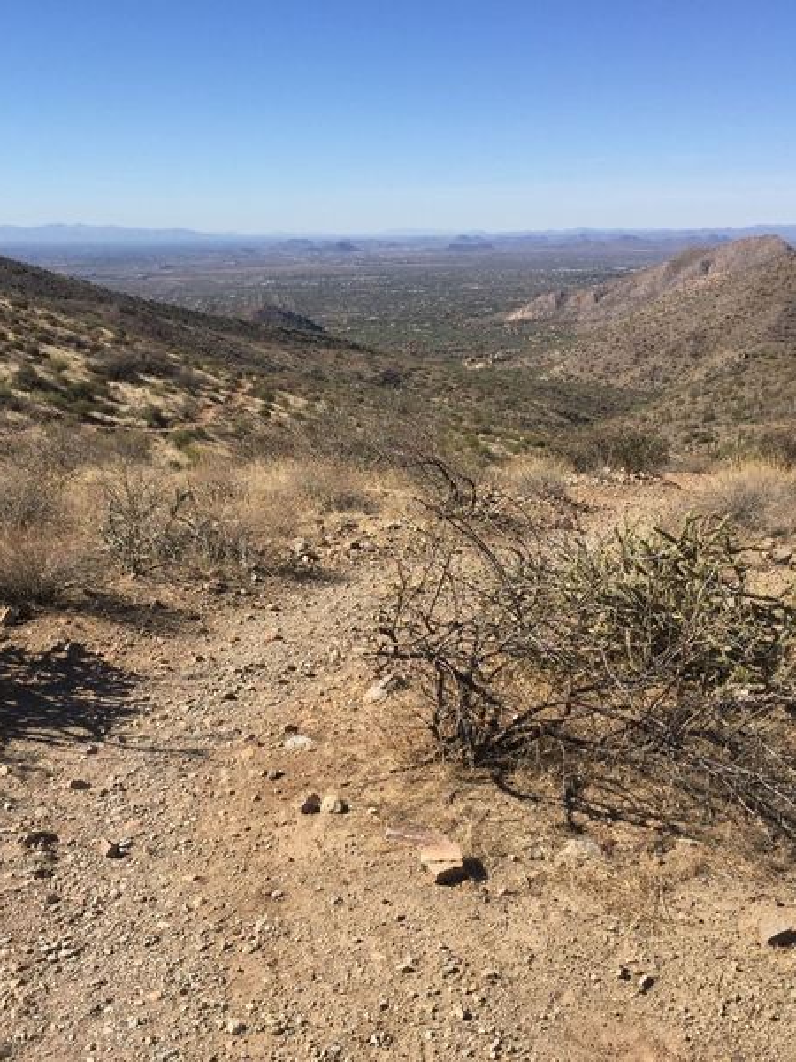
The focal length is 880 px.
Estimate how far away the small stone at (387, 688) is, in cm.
521.7
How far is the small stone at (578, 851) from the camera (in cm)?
365.6
